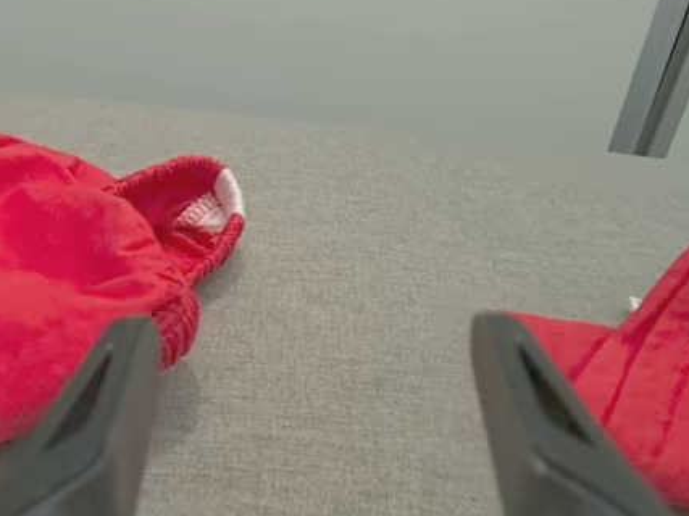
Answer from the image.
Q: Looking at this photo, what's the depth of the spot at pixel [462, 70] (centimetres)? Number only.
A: 61.9
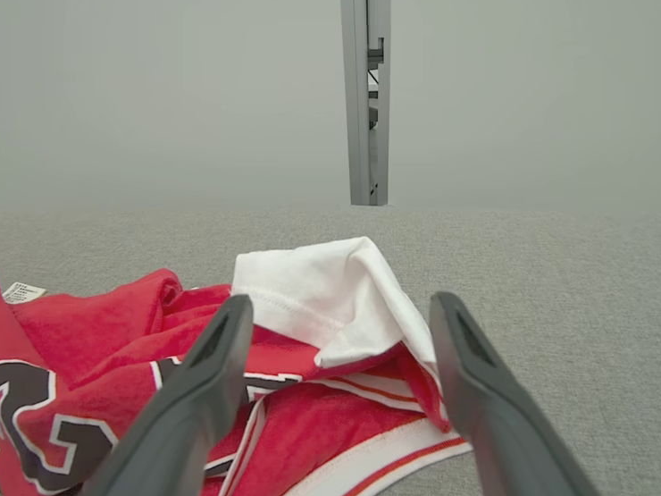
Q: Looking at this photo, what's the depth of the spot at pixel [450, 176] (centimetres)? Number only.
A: 57.9
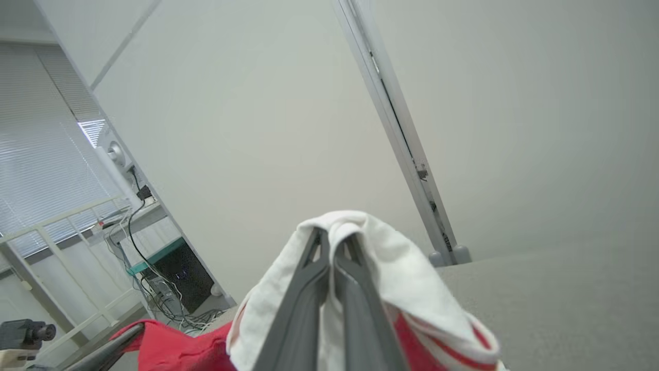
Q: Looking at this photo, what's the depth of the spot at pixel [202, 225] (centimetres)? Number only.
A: 84.9
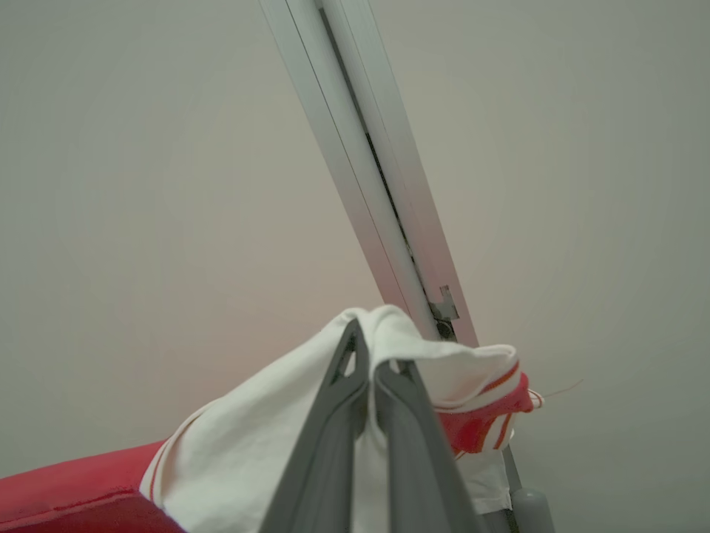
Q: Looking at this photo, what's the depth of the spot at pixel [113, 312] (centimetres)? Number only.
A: 33.8
